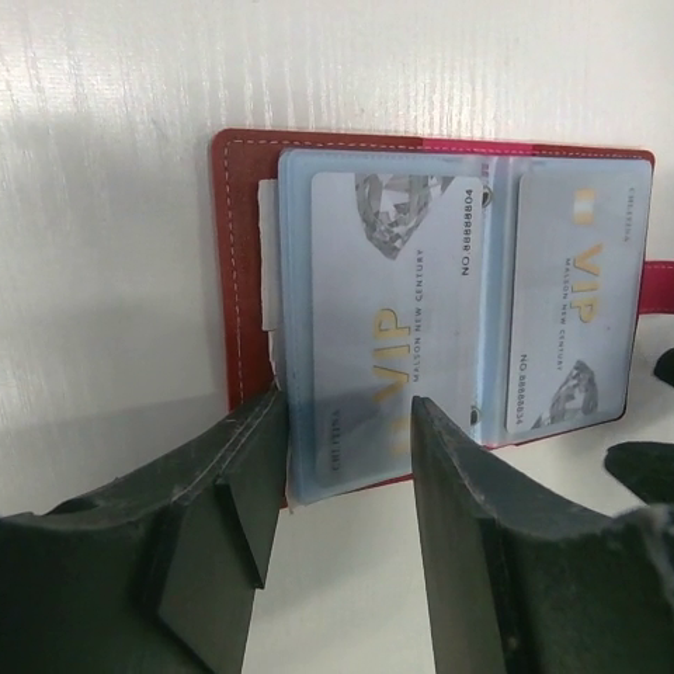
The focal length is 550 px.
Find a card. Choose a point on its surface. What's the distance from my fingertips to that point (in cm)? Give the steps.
Where the fingertips would meet: pixel (343, 409), depth ~ 15.0 cm
Card: pixel (580, 218), depth ~ 17.7 cm
Ahead = object depth - fingertip depth = 17.7 - 15.0 = 2.7 cm
Right of the fingertips ~ 7.7 cm
Down from the fingertips ~ -5.9 cm
Distance = sqrt(ahead**2 + right**2 + down**2) = sqrt(2.7**2 + 7.7**2 + (-5.9)**2) = 10.1 cm
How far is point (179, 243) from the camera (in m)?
0.136
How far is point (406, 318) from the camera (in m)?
0.158
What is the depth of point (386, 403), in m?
0.162
